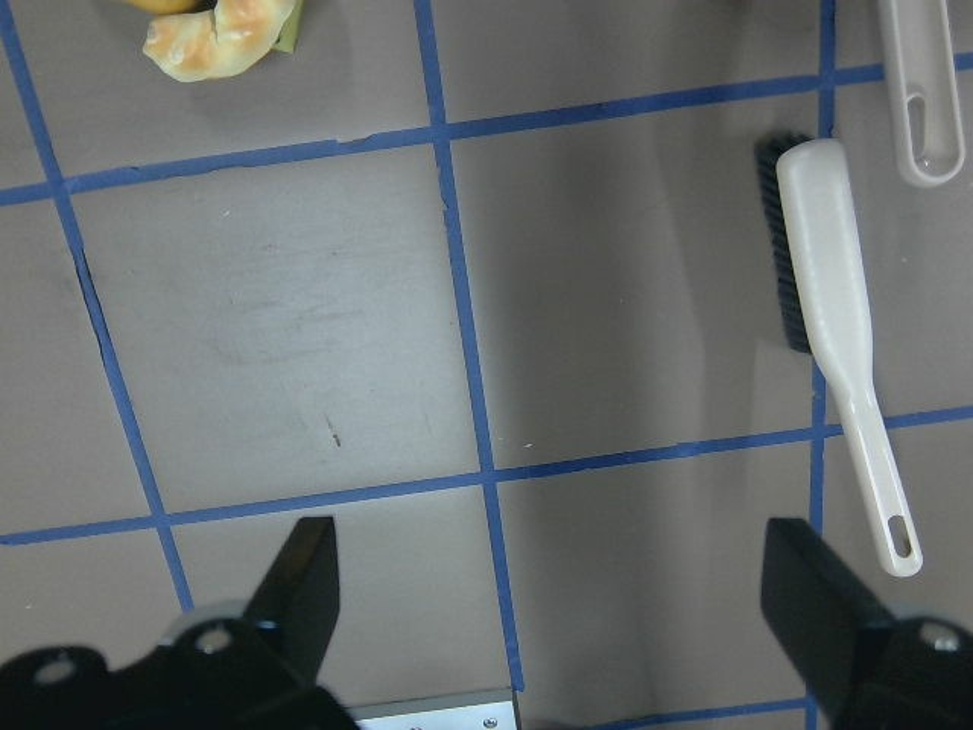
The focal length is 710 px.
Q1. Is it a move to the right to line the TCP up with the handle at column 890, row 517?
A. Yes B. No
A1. A

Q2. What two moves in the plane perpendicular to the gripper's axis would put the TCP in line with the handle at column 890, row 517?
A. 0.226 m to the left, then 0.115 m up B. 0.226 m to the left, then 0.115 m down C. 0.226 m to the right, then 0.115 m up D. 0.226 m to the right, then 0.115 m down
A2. D

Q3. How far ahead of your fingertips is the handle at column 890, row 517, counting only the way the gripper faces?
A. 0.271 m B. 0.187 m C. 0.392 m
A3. A

